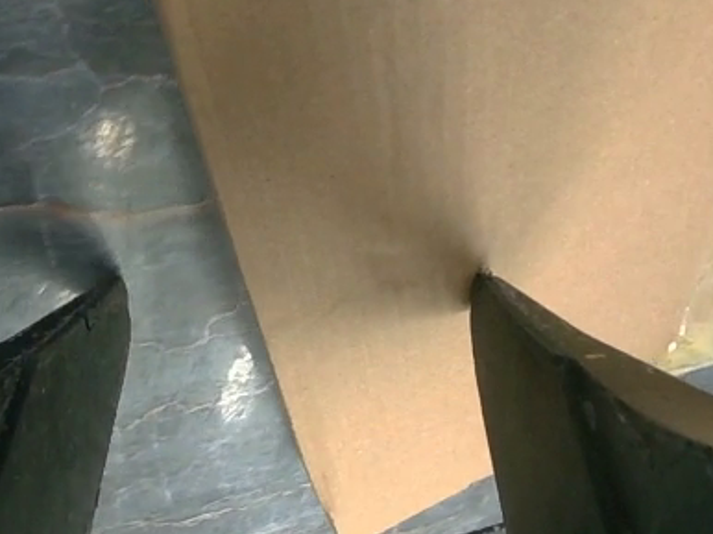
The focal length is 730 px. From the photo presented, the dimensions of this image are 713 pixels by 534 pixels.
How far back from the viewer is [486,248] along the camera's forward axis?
17.9cm

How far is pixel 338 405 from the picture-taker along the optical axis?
0.677ft

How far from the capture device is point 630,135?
179 mm

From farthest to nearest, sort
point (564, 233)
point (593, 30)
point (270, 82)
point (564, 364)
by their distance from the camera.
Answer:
1. point (564, 233)
2. point (593, 30)
3. point (270, 82)
4. point (564, 364)

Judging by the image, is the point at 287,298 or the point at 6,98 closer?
the point at 6,98

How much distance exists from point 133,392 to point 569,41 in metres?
0.126

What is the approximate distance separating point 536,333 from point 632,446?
1.33 inches

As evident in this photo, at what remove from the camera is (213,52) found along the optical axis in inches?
4.69

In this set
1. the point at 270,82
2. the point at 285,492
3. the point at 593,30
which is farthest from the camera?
the point at 285,492

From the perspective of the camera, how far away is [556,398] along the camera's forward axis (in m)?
0.102

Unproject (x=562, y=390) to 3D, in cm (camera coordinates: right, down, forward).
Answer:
(2.7, 1.6, 10.1)

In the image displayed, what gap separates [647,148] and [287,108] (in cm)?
10.2

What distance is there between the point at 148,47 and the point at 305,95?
0.030 meters

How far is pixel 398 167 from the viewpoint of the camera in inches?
5.94

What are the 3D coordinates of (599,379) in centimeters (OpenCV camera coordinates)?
(3.1, 1.4, 9.5)

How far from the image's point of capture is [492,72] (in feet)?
0.475

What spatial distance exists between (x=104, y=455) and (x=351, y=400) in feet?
0.280

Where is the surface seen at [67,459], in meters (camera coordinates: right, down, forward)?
(-0.045, 0.030, 0.112)

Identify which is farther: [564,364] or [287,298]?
[287,298]

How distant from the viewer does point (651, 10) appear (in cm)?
15.5

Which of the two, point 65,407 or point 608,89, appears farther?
point 608,89

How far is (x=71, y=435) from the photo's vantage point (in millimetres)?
112

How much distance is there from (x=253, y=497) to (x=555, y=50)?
16.3cm
